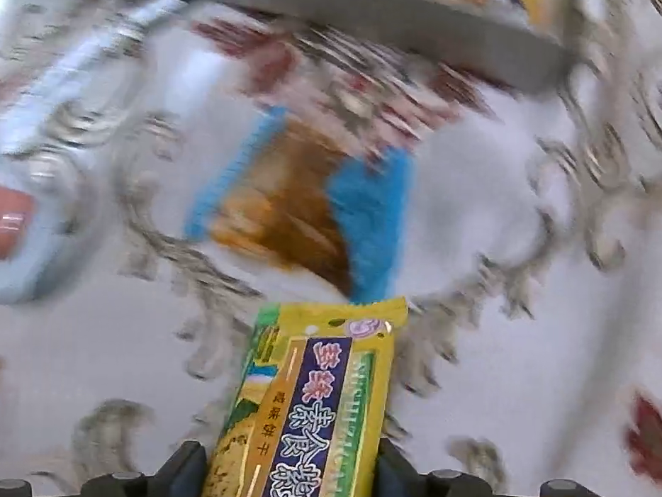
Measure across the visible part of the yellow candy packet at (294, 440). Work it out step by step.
Physical size ≈ 4.1 cm
Endpoints: (223, 429), (375, 454)
Size in pixels = √((375 − 223)² + (454 − 429)²) = 154 px
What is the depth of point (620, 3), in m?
0.23
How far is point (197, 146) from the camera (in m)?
0.23
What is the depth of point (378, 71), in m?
0.22
